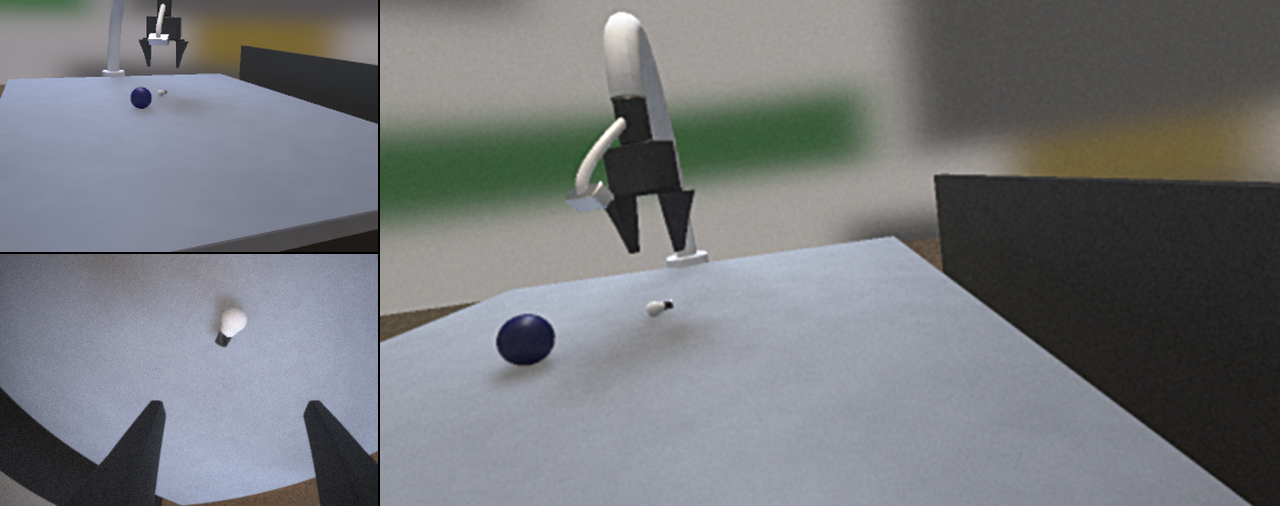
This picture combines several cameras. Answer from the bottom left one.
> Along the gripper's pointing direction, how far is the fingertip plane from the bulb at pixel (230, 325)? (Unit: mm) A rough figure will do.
67
